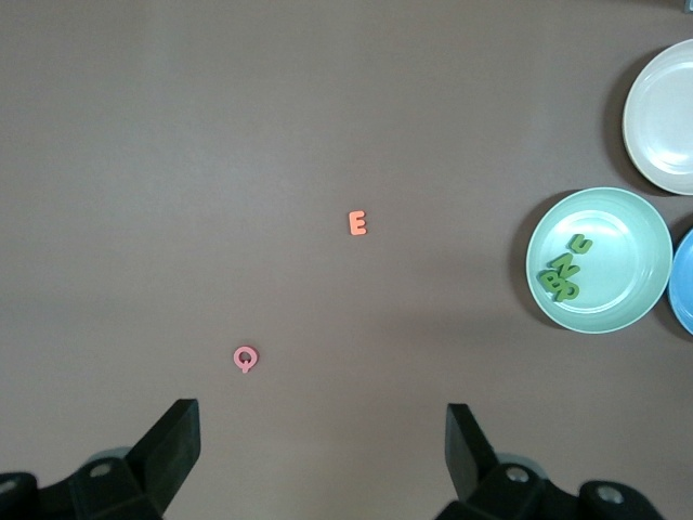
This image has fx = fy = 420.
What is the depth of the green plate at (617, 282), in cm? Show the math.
Physical span ≈ 19.8 cm
Edges: (599, 187), (599, 333)
Apparent span = 333 - 187 = 146 px
Depth = focal length · physical span / apparent span = 420 · 19.8 / 146 = 57.0 cm
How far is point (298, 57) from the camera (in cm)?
55.4
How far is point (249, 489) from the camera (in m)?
0.624
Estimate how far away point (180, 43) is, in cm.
55.2
